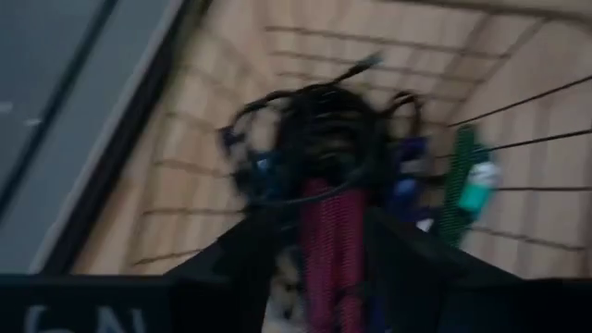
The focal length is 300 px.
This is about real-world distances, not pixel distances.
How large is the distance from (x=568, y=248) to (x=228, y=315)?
303 millimetres

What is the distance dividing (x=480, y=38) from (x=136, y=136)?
341 mm

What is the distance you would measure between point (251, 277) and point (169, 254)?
0.814ft

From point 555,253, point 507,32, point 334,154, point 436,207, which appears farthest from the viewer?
point 507,32

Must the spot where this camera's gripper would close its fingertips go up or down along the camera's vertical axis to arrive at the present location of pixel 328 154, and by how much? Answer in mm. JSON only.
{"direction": "up", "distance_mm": 30}

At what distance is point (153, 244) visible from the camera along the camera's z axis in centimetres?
28.6

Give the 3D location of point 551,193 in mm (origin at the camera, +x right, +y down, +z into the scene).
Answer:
(213, 20, 249)

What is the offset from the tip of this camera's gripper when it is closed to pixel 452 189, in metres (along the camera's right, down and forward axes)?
(0.087, -0.007, 0.078)

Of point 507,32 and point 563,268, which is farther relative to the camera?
point 507,32

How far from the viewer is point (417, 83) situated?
27.4 cm

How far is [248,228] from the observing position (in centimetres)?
8.3

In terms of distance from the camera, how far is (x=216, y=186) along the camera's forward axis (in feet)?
0.937

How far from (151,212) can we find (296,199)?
16.0 cm

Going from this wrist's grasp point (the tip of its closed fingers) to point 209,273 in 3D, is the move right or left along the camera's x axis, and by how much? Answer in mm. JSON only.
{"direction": "left", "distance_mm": 28}

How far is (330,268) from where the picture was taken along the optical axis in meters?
0.211

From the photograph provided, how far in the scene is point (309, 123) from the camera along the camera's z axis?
229 millimetres

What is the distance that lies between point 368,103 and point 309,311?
160mm

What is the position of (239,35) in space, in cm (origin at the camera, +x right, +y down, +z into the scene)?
(-5.9, -13.5, 30.1)

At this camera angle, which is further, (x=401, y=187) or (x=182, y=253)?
(x=182, y=253)

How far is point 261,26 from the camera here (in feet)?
0.982

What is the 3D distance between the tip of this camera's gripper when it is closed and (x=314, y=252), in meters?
0.115

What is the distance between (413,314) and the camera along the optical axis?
0.241 feet

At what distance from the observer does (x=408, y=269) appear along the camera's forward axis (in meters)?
0.074

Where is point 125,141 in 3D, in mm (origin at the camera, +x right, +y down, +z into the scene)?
(-169, -28, 292)

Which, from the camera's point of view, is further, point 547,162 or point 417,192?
point 547,162

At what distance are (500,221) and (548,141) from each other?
8.0 cm

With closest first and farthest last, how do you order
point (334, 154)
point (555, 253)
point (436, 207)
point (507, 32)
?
point (436, 207) < point (334, 154) < point (555, 253) < point (507, 32)
